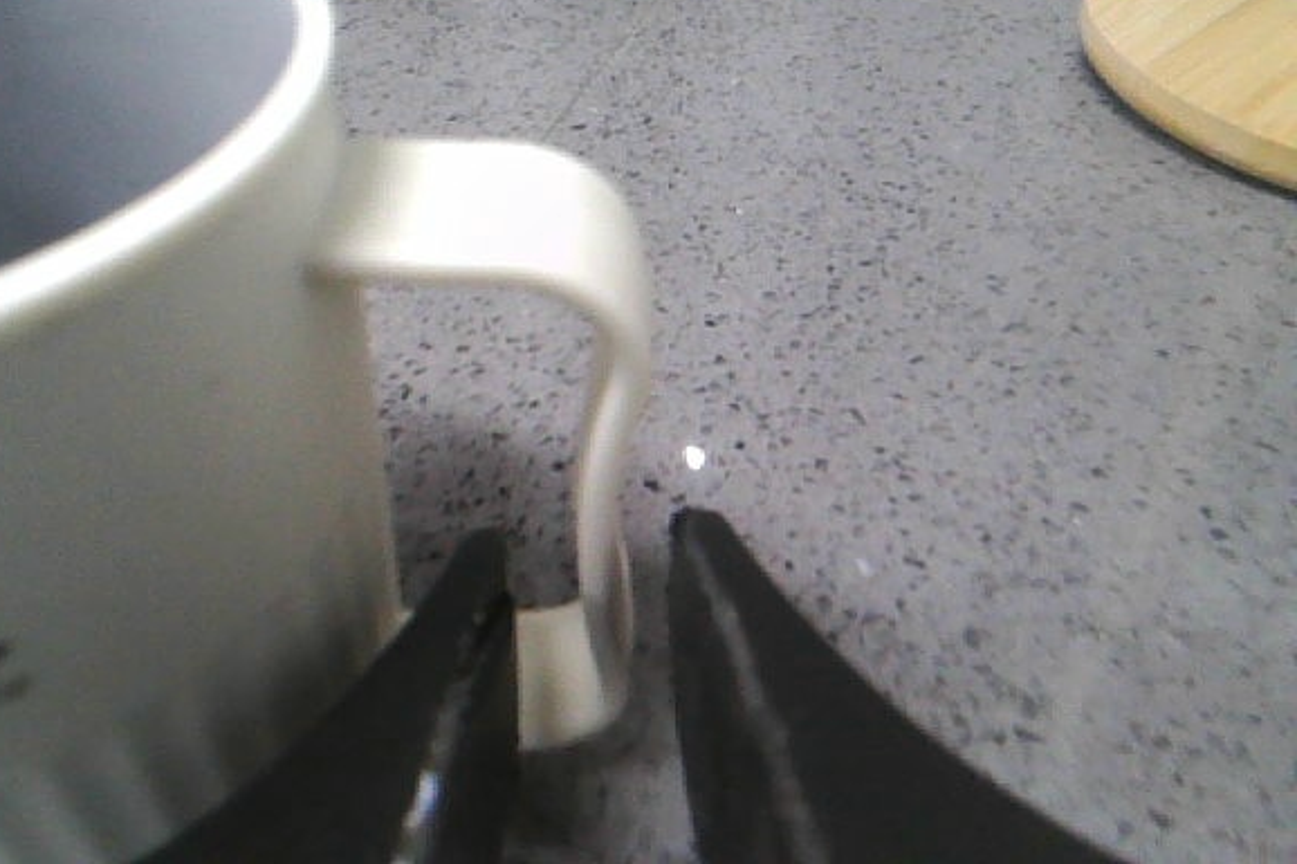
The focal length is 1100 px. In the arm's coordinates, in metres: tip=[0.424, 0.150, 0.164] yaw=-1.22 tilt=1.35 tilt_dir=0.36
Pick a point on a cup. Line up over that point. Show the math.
Cup: pixel (126, 230)
Spot straight below the gripper: (594, 600)
Offset right in the picture: about -0.022 m
Offset up in the picture: about -0.026 m (as if seen from straight overhead; perspective puts the point's pixel above the landing spot)
Picture right, in the arm's axes = (cos(yaw), sin(yaw)) = (cos(-1.22), sin(-1.22)) = (0.344, -0.939)
Picture up, in the arm's axes = (-sin(yaw), cos(yaw)) = (0.939, 0.344)
Move = offset right * picture right + offset up * picture up = -0.022 * (0.344, -0.939) + (-0.026) * (0.939, 0.344) = (-0.032, 0.012) m
New position = tip + move = (0.424, 0.150) + (-0.032, 0.012) = (0.392, 0.162) m
Length of the move = sqrt((-0.032)^2 + 0.012^2) = 0.034 m
Lined up to begin with (within 0.02 m)? 0.034 >= 0.02, so no
